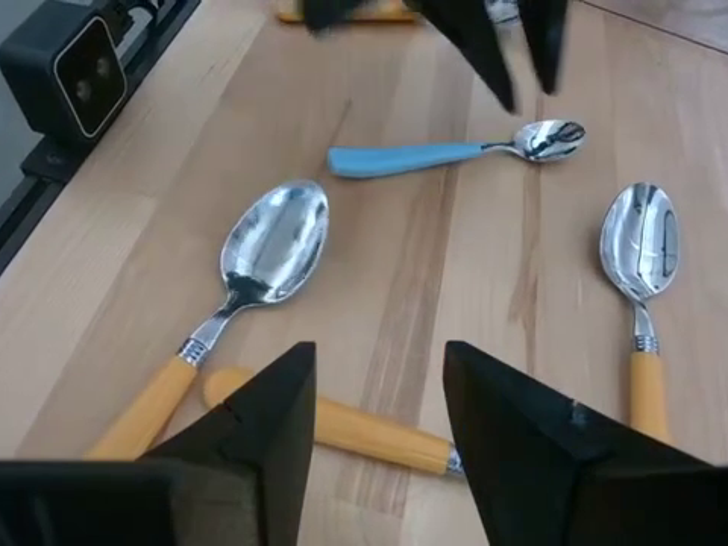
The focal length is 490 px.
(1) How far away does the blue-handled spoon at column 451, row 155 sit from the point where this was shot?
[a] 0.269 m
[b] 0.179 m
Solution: a
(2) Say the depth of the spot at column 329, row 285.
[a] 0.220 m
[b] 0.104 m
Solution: a
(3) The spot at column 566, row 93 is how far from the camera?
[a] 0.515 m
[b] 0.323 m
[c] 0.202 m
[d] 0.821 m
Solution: b
